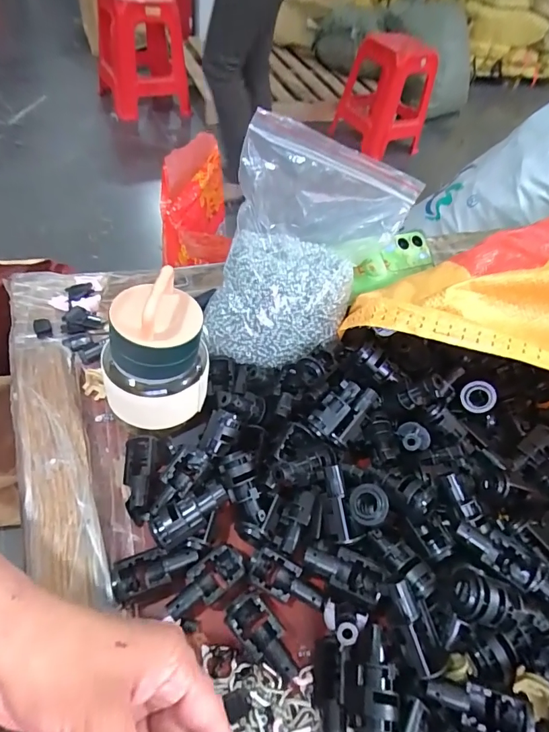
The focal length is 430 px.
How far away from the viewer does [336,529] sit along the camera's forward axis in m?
0.294

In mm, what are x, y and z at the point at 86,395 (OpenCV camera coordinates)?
(-159, 25, 367)

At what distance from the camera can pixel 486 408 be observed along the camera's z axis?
0.353m

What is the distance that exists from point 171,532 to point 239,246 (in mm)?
237

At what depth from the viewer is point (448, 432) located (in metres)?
0.342

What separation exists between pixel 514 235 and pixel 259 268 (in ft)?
0.985

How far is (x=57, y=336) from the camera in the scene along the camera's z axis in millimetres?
378

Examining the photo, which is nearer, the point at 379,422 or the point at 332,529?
the point at 332,529

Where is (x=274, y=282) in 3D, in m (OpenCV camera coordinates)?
(0.000, -0.068, 0.351)

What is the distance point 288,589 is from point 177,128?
2618 mm

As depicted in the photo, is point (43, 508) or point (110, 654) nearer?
point (110, 654)

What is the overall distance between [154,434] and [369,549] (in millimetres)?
178

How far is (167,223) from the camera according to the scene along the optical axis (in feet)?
2.056

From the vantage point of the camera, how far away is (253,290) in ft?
1.158

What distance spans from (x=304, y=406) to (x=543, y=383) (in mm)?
245

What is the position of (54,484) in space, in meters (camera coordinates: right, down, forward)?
(-0.154, 0.083, 0.306)

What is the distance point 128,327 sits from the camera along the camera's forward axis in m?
0.277

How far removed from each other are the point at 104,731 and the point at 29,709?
30 mm

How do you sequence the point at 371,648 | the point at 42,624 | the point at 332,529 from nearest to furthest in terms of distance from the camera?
1. the point at 42,624
2. the point at 371,648
3. the point at 332,529

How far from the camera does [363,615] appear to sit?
0.885 ft

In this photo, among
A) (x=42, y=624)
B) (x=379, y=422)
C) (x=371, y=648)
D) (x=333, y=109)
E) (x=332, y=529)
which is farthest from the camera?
(x=333, y=109)

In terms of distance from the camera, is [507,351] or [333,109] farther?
[333,109]

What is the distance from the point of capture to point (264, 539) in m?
0.299
